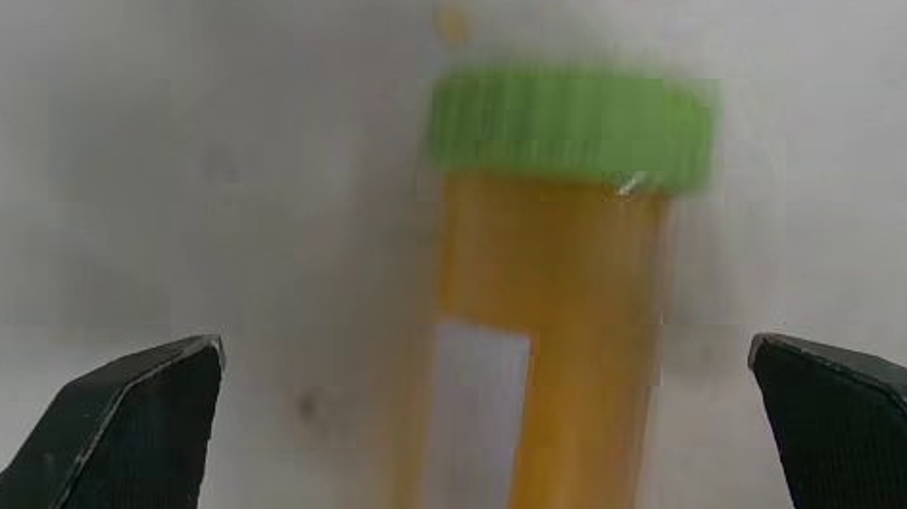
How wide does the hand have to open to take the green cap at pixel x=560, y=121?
1.3 centimeters
